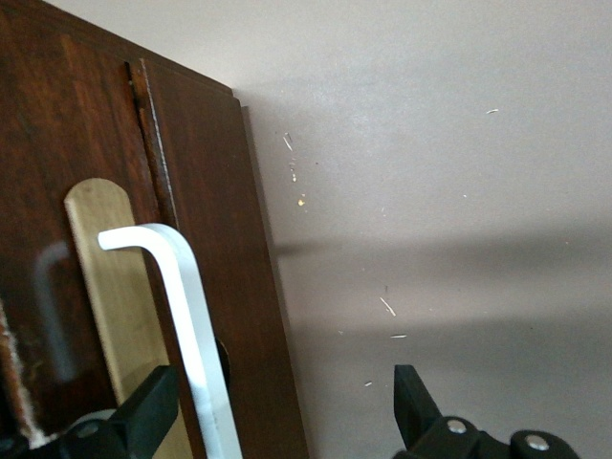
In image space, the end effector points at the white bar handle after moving up.
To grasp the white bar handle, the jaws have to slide left.
